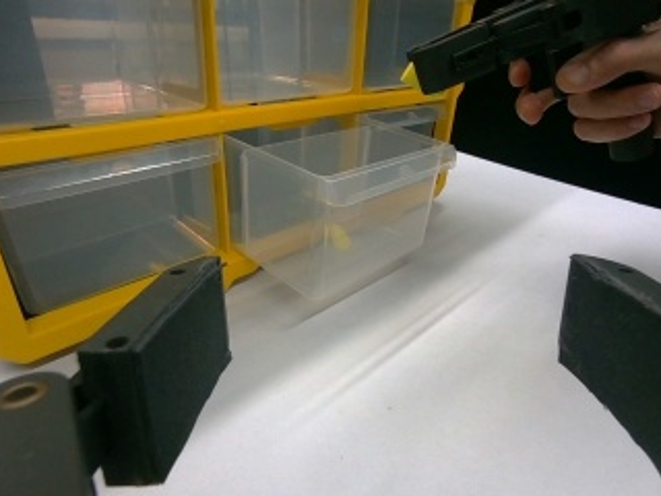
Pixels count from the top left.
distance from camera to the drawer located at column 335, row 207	24.1 centimeters
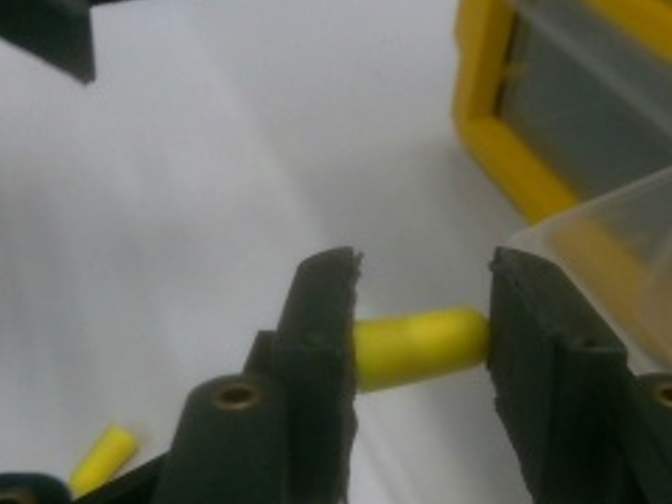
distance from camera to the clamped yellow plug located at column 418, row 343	8.7 centimeters
